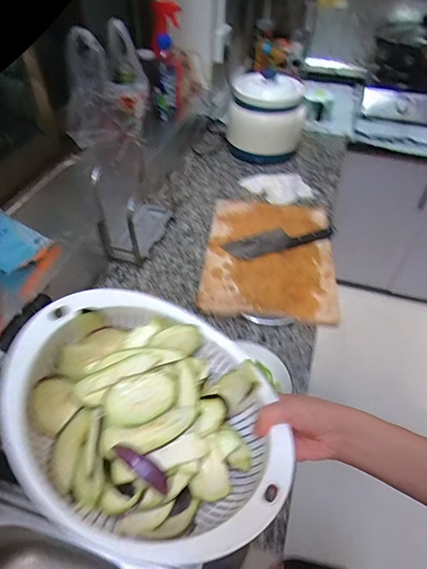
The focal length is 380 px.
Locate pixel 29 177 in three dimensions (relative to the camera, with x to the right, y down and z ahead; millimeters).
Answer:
(-402, -234, 826)

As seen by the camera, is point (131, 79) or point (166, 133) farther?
point (166, 133)

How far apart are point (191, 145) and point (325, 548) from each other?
4.074ft

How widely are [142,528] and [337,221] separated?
1727 mm

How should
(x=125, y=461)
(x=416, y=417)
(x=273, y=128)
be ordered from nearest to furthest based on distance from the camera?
(x=125, y=461) → (x=273, y=128) → (x=416, y=417)

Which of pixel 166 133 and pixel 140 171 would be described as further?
pixel 166 133

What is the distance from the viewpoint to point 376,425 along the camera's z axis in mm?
373

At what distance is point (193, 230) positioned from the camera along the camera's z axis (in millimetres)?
951

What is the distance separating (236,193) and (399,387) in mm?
1038

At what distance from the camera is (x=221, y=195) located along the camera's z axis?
1050 mm

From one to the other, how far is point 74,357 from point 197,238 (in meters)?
0.567

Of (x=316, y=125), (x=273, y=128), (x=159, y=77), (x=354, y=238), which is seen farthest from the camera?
(x=354, y=238)

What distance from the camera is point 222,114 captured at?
4.409 ft

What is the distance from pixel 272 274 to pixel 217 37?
82.8cm

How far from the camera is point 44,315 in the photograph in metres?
0.372

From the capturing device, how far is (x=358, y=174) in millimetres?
1501

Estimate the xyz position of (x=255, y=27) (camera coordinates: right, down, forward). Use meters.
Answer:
(0.161, -0.994, 1.462)

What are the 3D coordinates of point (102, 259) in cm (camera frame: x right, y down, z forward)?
(-24.9, -5.5, 85.5)

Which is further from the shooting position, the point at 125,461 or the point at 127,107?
the point at 127,107

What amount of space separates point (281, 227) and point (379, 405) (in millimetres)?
984

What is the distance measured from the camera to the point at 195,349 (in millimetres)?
440

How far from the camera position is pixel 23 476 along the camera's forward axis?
0.965ft

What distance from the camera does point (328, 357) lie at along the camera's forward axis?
155.5 cm
